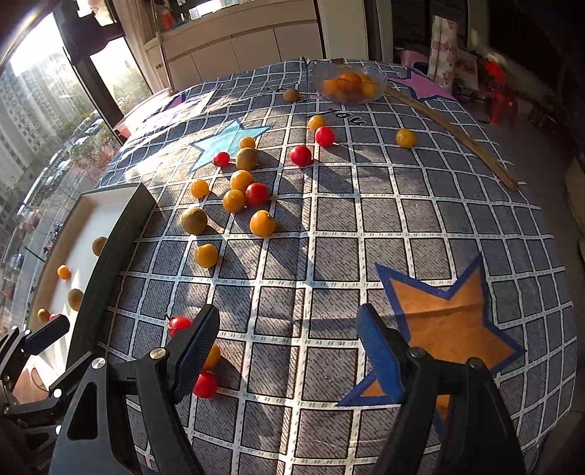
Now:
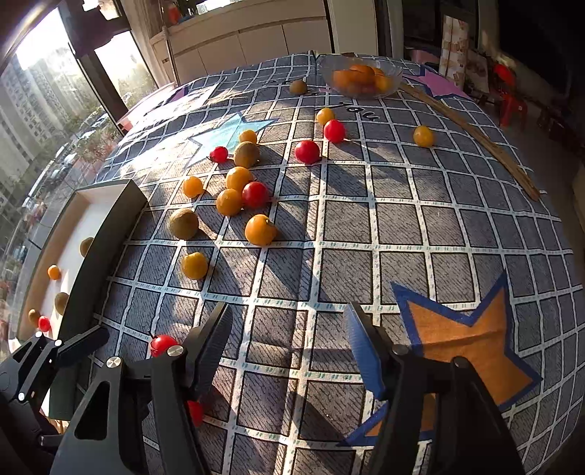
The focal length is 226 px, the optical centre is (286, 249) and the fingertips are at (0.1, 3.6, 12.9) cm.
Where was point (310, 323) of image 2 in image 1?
[307, 298]
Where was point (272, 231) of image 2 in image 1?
[273, 224]
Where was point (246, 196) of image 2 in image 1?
[249, 195]
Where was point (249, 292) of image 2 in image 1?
[254, 275]
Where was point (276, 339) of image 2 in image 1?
[279, 313]
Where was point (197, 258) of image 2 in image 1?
[209, 249]
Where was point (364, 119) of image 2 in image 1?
[351, 124]
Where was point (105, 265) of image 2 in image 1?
[118, 261]
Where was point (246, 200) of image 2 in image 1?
[249, 199]
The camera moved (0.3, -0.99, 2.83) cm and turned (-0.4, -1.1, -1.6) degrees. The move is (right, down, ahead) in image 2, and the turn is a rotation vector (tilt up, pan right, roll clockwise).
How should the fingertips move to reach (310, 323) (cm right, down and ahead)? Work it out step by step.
Match in image 1: (307, 298)
Lens distortion: small
With the camera's turn undone = (307, 298) rotated by (0.4, 1.1, 1.6) degrees = (310, 297)
Parallax in y = 297 - 323 = -26 px
Pixels from centre = 297 - 249 = 48 px
Depth = (focal length × move down - pixels from centre × move ahead) / parallax = (226 × (-0.99) - 48 × 2.83) / (-26) = (-223.74 - 135.84) / (-26) = -359.58 / (-26) = 13.8 cm
Right of the camera ≈ 1.5 cm
Down from the camera ≈ 4.8 cm
Offset = (right, down, depth) - fingertips = (1.5, 4.8, 13.8) - (0.1, 3.6, 12.9) = (1.4, 1.2, 0.9) cm
Would the fingertips close on that exact spot? maybe
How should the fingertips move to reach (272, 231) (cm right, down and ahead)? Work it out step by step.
Match in image 1: (273, 224)
Lens distortion: small
With the camera's turn undone = (273, 224) rotated by (0.4, 1.1, 1.6) degrees = (278, 222)
Parallax in y = 222 - 231 = -9 px, too small to triangulate
Depth by eye ≈ 15.3 cm
Right of the camera = (x - centre x) × depth / focal length = (272 - 286) × 15.3 / 226 = -0.9 cm
Down from the camera = (y - centre y) × depth / focal length = (231 - 249) × 15.3 / 226 = -1.2 cm
Offset = (right, down, depth) - fingertips = (-0.9, -1.2, 15.3) - (0.1, 3.6, 12.9) = (-1.0, -4.8, 2.4) cm
Would the fingertips close on that exact spot? no
